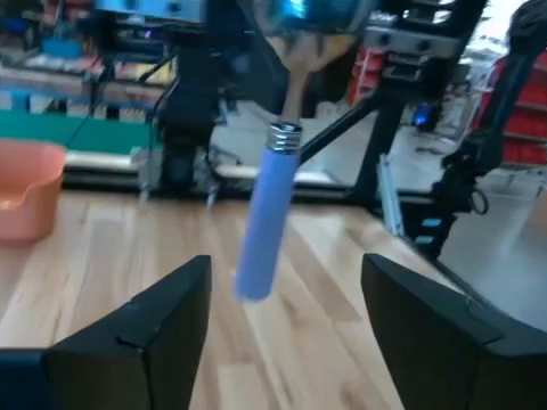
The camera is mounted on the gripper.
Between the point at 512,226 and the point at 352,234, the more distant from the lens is the point at 512,226.
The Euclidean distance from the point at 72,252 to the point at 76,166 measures 244 mm.
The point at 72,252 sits 417 mm from the camera.
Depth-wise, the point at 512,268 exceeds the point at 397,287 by 2673 mm.
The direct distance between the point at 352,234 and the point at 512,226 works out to 3643 mm.
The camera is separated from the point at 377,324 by 96 mm.
